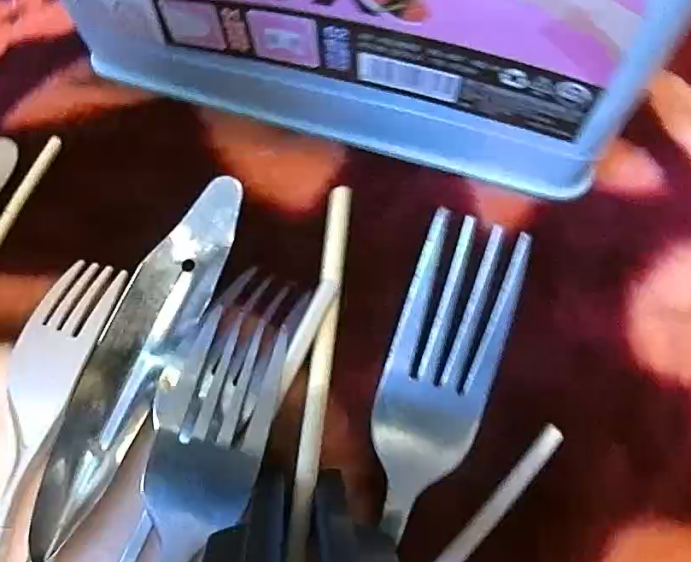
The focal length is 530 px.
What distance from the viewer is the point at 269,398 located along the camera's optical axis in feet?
0.37

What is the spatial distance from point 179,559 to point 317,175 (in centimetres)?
10.6

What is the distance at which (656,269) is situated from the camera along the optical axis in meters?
0.14

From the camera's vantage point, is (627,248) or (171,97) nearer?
(627,248)

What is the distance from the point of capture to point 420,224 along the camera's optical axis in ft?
0.46

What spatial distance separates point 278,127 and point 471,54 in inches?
2.59

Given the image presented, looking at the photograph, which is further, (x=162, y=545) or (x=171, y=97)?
(x=171, y=97)

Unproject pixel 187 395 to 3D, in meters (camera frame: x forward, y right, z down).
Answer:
(0.113, -0.036, 0.026)

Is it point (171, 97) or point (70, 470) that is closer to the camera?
point (70, 470)

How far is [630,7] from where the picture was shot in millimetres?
83

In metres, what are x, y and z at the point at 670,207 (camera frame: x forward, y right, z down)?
(0.146, 0.106, -0.027)

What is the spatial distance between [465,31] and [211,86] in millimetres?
84

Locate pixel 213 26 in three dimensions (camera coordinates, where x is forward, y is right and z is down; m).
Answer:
(0.128, -0.034, -0.071)

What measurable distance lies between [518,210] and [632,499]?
0.08m

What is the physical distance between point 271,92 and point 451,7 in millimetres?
65

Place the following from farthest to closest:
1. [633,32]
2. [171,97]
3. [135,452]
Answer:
[171,97]
[135,452]
[633,32]

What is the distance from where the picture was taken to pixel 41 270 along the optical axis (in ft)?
0.44

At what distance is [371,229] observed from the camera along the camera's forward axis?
0.456 ft

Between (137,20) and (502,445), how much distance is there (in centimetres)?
15.4

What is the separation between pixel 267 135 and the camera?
15.3 centimetres

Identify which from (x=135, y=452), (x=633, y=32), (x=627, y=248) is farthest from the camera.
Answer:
(x=627, y=248)

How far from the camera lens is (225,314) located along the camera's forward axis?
0.407 ft

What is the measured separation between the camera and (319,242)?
0.449 feet
